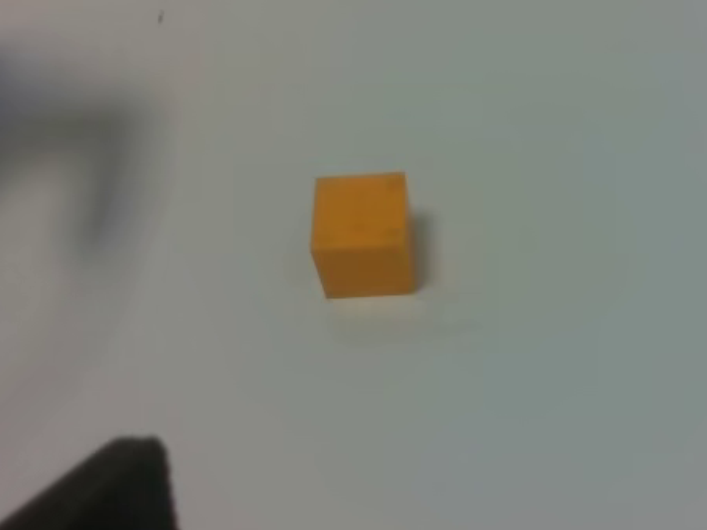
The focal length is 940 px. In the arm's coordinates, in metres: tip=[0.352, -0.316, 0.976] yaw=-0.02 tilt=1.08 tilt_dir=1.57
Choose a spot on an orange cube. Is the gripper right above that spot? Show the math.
Orange cube: pixel (362, 233)
Where the gripper would land: below the image
Offset right in the image ≈ -0.057 m
Offset up in the image ≈ 0.189 m
Image right, in the arm's axes = (cos(yaw), sin(yaw)) = (cos(-0.02), sin(-0.02)) = (1.000, -0.020)
Image up, in the arm's axes = (-sin(yaw), cos(yaw)) = (0.020, 1.000)
Move = offset right · image right + offset up · image up = -0.057 · (1.000, -0.020) + 0.189 · (0.020, 1.000) = (-0.053, 0.190) m
Target = tip + move = (0.352, -0.316) + (-0.053, 0.190) = (0.299, -0.126) m
Distance to move = √((-0.053)² + 0.190²) = 0.197 m
Lined up (within 0.02 m)? 0.197 ≥ 0.02, so no
